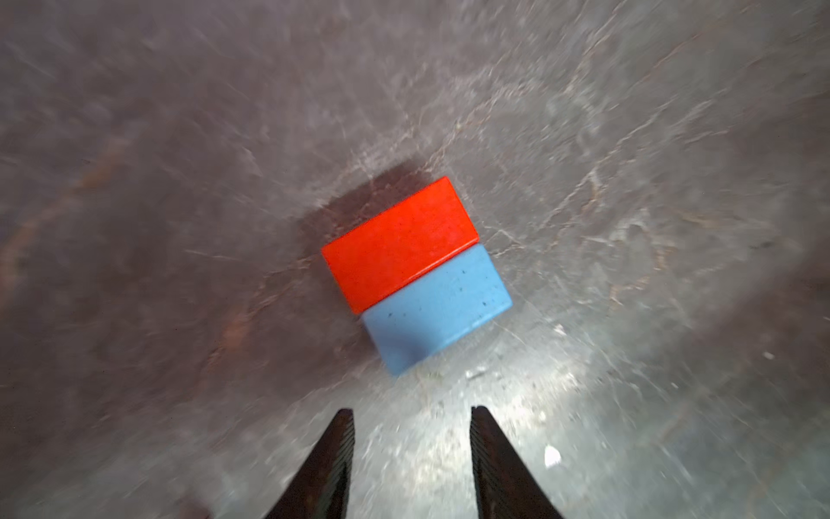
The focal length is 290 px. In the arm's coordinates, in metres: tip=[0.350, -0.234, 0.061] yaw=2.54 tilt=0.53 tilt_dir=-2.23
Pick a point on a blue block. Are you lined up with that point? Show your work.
Blue block: pixel (459, 296)
Spot straight below the gripper: (409, 371)
Error right in the picture ≈ 0.021 m
Error up in the picture ≈ 0.036 m
Picture right, in the arm's axes = (cos(yaw), sin(yaw)) = (cos(2.54), sin(2.54)) = (-0.824, 0.566)
Picture up, in the arm's axes = (-sin(yaw), cos(yaw)) = (-0.566, -0.824)
Move = error right × picture right + error up × picture up = 0.021 × (-0.824, 0.566) + 0.036 × (-0.566, -0.824) = (-0.038, -0.018) m
New position = tip + move = (0.350, -0.234) + (-0.038, -0.018) = (0.312, -0.252) m
Distance to move = √((-0.038)² + (-0.018)²) = 0.042 m
Lined up (within 0.02 m)? 0.042 ≥ 0.02, so no
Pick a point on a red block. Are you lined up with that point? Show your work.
Red block: pixel (419, 233)
Spot straight below the gripper: (409, 371)
Error right in the picture ≈ 0.004 m
Error up in the picture ≈ 0.061 m
Picture right, in the arm's axes = (cos(yaw), sin(yaw)) = (cos(2.54), sin(2.54)) = (-0.824, 0.566)
Picture up, in the arm's axes = (-sin(yaw), cos(yaw)) = (-0.566, -0.824)
Move = error right × picture right + error up × picture up = 0.004 × (-0.824, 0.566) + 0.061 × (-0.566, -0.824) = (-0.038, -0.048) m
New position = tip + move = (0.350, -0.234) + (-0.038, -0.048) = (0.312, -0.282) m
Distance to move = √((-0.038)² + (-0.048)²) = 0.061 m
Lined up (within 0.02 m)? 0.061 ≥ 0.02, so no
